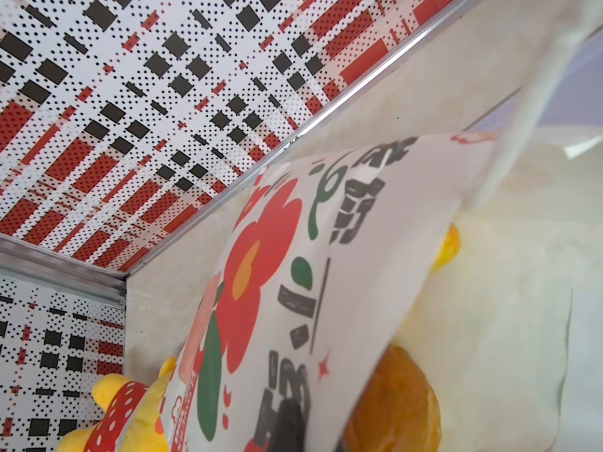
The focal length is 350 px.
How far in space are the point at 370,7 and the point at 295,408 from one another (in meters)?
0.461

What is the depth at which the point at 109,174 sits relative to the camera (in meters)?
0.475

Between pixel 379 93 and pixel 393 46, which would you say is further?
pixel 393 46

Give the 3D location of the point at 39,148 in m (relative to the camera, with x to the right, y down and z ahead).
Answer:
(-0.314, -0.087, 0.420)

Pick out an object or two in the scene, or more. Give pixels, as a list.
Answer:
- floppy paper bag (285, 262)
- bun (392, 424)

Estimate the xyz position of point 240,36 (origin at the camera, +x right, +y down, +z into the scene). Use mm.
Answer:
(-71, -207, 403)

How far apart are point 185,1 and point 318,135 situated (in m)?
0.201

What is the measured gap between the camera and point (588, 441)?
180 millimetres

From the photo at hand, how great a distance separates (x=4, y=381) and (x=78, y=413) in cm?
9.8

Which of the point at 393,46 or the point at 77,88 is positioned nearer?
the point at 77,88

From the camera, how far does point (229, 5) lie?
37.7cm

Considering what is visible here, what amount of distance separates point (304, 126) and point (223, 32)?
15.0 centimetres

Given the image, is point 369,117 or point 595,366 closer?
point 595,366

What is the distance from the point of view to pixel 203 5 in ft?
1.211

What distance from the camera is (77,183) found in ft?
1.539

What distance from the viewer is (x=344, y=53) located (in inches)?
18.15

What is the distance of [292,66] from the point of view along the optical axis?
1.485 ft

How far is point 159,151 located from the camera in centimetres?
47.6
